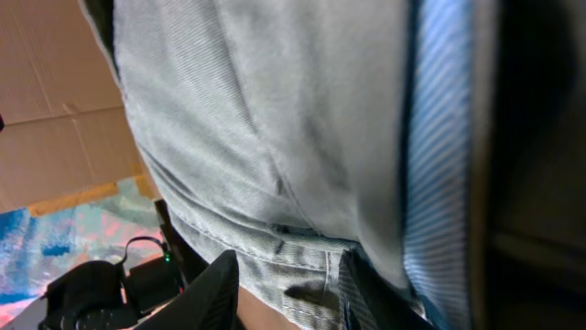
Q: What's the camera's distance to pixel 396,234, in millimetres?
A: Around 80 millimetres
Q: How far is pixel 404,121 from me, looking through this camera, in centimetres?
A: Around 7 centimetres
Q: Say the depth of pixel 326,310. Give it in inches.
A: Around 5 inches
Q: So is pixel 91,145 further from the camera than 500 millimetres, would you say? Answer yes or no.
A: Yes
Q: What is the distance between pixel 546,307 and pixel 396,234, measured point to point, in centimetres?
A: Around 3 centimetres
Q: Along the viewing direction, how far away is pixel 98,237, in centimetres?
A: Around 91 centimetres
